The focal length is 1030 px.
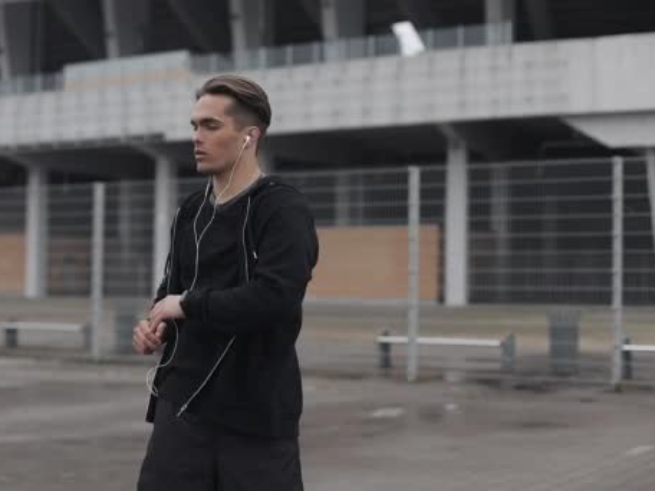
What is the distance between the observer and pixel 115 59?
4062 cm

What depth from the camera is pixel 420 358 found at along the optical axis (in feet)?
46.2

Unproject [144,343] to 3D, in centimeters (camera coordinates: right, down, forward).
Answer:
(-48, 26, 270)

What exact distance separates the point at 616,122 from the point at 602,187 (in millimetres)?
20700

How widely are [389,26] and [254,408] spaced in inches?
1673

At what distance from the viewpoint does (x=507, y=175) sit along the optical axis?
12.7 metres

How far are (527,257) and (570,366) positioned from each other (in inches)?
56.0

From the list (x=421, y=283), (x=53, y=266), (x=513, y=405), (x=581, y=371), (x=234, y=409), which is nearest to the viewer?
(x=234, y=409)

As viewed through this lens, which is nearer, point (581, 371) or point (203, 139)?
point (203, 139)

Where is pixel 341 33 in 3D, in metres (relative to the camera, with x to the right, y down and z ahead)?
(0.51, -7.93, 38.69)

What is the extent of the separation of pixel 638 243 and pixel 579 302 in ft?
3.43

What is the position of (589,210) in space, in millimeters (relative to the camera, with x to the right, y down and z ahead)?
(3089, -415, 12282)

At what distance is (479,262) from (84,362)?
18.1ft

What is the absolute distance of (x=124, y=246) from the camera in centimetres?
1427

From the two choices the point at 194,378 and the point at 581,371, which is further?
the point at 581,371

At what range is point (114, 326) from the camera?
14.6 m

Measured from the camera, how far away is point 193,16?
4281 centimetres

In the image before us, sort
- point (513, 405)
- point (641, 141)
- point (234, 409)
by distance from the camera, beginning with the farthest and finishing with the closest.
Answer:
point (641, 141)
point (513, 405)
point (234, 409)

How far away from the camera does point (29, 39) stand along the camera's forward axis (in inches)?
1792

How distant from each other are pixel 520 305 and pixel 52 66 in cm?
4475

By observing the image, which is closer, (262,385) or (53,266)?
(262,385)

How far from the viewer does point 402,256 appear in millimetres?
15609

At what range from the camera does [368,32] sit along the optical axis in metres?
45.4
